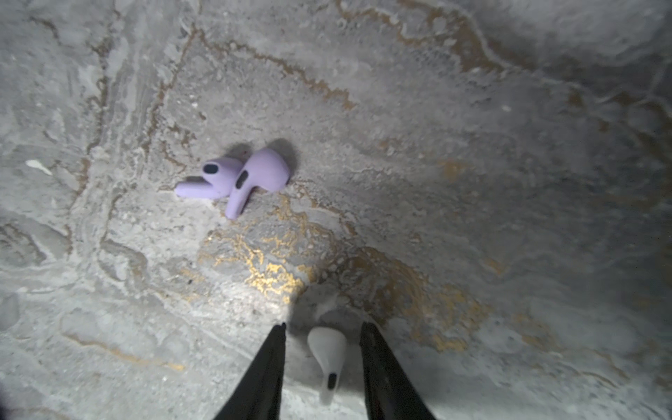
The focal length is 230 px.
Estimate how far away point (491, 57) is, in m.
0.086
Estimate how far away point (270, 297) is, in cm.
10.3
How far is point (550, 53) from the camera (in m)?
0.084
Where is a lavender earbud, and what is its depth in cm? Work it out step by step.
Location: (264, 172)
Edge pixels: (229, 195), (284, 160)
Span in the image = sqrt((284 - 229)**2 + (195 - 160)**2) = 65 px
Real span ~ 2.4 cm
Depth = focal length * real span / span in the image = 230 * 2.4 / 65 = 8.5 cm
